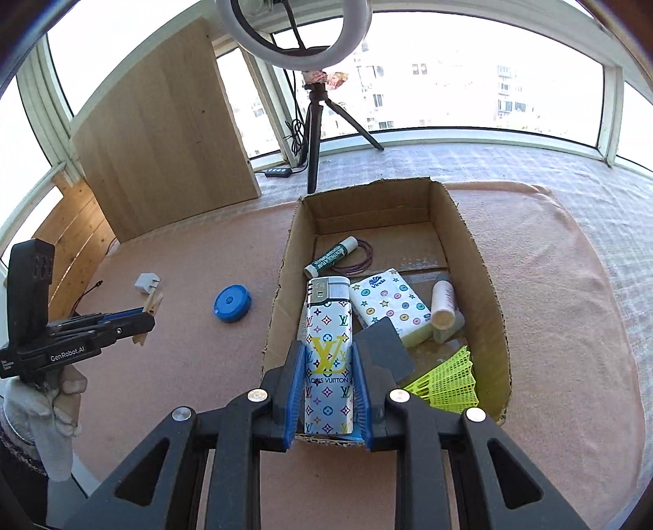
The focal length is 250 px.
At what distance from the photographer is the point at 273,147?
0.535 m

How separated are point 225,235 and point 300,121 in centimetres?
27.2

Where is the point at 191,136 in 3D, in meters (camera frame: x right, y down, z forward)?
(-0.265, -0.286, 0.376)

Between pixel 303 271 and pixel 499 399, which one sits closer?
pixel 499 399

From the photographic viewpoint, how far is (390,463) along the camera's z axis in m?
0.159

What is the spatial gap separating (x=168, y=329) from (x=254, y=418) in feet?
1.050

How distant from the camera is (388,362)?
7.02 inches

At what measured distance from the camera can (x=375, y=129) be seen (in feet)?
1.578

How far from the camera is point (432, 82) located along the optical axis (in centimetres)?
37.1

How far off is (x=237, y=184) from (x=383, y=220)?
0.306m

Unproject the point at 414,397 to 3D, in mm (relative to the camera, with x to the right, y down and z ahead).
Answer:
(30, 40, 77)

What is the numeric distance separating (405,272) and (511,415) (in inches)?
7.18

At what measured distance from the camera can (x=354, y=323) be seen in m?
0.234

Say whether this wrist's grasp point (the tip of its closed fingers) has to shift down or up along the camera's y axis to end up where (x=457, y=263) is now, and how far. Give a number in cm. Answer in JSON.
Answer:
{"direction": "up", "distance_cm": 5.6}

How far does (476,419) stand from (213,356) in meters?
0.275

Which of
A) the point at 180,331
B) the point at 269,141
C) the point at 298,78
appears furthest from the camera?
the point at 269,141

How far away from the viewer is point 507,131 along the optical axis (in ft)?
1.313

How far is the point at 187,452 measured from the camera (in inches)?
2.03

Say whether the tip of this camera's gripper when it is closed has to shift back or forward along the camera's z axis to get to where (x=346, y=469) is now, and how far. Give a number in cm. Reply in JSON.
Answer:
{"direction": "forward", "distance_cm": 3.5}

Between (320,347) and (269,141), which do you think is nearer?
(320,347)

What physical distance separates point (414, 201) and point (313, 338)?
0.767ft

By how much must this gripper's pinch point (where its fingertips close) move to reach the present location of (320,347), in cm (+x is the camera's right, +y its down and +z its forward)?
(-0.5, -0.5, -1.0)

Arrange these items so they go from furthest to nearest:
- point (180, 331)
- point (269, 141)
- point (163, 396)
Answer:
1. point (269, 141)
2. point (180, 331)
3. point (163, 396)

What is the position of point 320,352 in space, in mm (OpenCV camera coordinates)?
(-3, 33, 118)

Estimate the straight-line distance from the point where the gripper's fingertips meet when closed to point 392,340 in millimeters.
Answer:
76

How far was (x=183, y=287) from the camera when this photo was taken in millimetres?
357

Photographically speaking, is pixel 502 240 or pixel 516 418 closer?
pixel 516 418
